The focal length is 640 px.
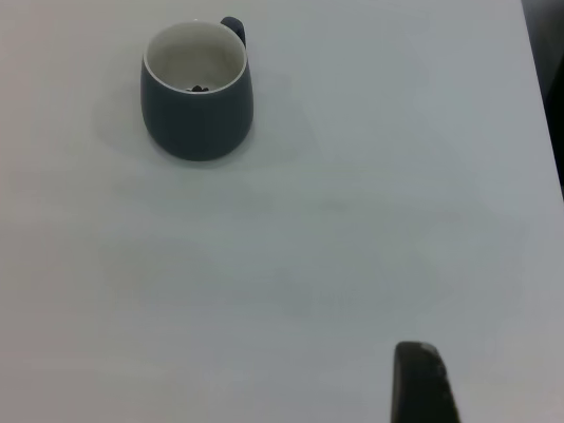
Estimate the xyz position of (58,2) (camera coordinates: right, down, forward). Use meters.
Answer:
(-0.215, -0.202, 0.630)

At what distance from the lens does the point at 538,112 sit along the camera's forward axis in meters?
0.618

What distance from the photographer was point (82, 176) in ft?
1.763

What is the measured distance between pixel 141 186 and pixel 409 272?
23.2cm

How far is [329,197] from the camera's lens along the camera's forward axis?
54.9 centimetres

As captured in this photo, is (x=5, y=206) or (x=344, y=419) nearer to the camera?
(x=344, y=419)

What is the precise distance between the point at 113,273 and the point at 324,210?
0.584 feet

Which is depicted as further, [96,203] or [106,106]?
[106,106]

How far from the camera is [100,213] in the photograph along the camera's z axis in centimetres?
52.2

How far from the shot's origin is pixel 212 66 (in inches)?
22.41

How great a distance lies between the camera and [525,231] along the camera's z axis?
55.0 cm

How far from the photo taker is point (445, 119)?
0.603 m

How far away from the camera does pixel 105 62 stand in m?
0.599

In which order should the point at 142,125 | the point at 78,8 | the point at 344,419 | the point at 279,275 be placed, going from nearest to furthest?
1. the point at 344,419
2. the point at 279,275
3. the point at 142,125
4. the point at 78,8

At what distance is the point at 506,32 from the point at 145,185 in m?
0.406

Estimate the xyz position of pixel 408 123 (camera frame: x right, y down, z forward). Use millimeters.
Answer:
(117, -82, 596)

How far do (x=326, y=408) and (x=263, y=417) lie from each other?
4.6 centimetres

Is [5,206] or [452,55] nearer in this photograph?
[5,206]

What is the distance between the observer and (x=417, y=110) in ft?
1.988

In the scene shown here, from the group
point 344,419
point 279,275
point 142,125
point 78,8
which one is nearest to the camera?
point 344,419

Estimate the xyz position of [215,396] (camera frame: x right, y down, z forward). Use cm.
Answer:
(-4.7, 13.1, 45.8)

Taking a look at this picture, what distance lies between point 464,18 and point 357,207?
0.267 metres

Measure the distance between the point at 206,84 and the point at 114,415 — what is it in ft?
0.954
